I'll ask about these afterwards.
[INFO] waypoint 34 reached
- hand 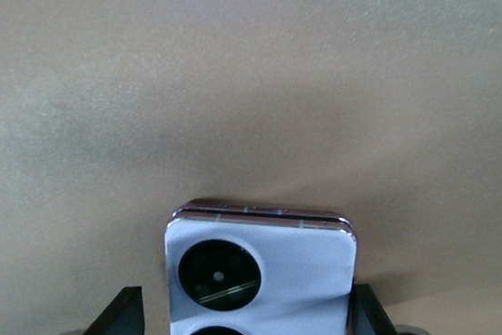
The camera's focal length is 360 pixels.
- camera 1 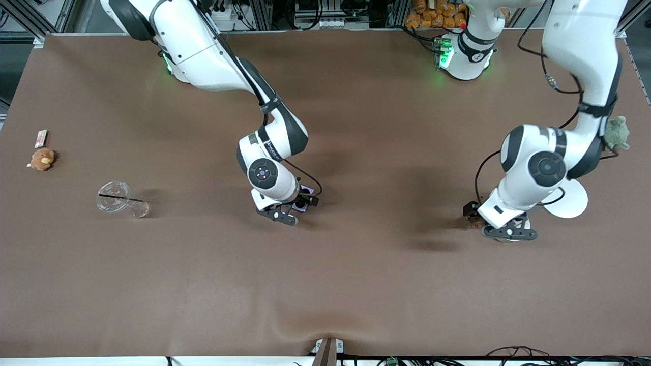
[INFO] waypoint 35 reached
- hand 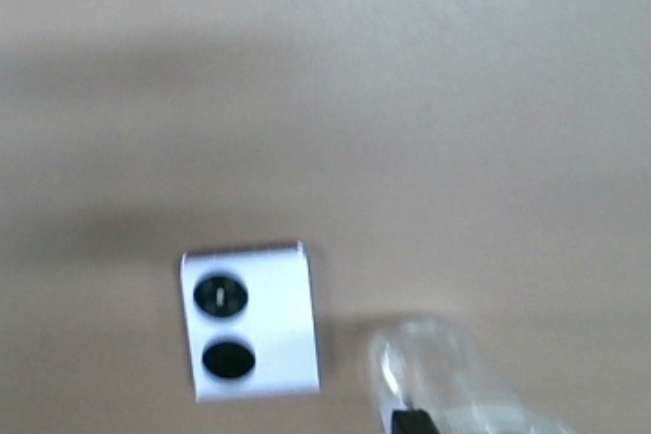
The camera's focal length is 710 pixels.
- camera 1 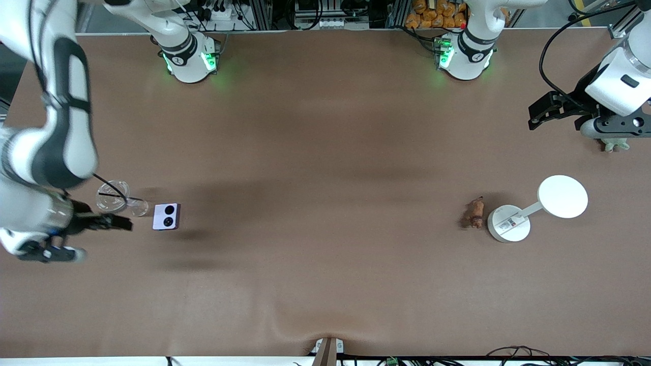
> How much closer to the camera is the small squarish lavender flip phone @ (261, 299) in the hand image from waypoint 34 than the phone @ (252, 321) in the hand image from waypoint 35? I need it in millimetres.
265 mm.
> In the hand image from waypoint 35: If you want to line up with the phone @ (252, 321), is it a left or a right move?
Right.
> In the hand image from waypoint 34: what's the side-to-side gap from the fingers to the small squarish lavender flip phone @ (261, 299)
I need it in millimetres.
7 mm right.
